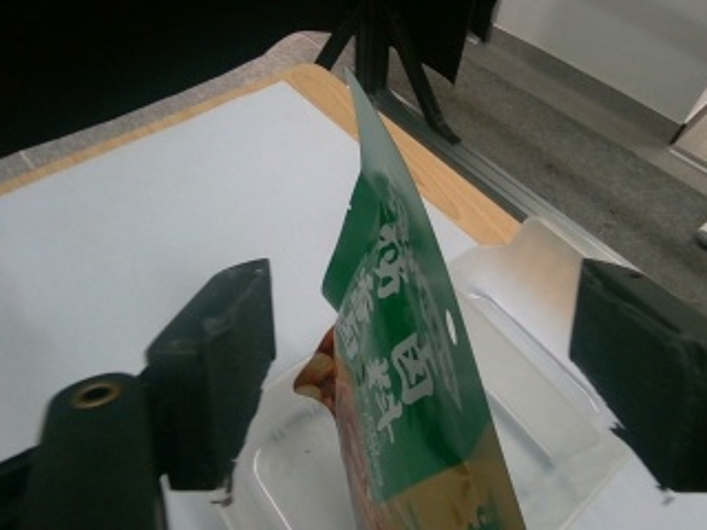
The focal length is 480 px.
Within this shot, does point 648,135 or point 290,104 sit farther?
point 648,135

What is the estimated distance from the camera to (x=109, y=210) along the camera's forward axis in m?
0.414

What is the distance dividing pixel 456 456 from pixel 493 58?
188.0 centimetres

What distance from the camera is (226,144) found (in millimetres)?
463

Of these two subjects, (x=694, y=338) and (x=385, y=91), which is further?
(x=385, y=91)

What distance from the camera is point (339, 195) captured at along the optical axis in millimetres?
427

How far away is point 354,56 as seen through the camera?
5.241 feet

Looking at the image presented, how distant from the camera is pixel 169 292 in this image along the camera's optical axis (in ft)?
1.205

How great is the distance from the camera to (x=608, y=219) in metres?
1.298

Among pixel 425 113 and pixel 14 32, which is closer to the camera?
pixel 14 32

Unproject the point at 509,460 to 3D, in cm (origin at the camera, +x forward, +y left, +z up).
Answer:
(29.6, -9.8, -12.3)

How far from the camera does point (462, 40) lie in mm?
1311

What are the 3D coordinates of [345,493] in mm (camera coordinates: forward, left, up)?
(284, 4, -135)

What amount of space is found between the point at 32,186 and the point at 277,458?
0.322 m

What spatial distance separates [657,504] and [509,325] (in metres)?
0.140

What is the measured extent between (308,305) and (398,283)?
0.217 m

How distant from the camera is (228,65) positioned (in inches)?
55.23

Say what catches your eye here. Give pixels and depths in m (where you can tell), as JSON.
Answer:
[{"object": "clear container", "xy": [542, 383]}, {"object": "pouch", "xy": [409, 374], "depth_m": 0.149}]
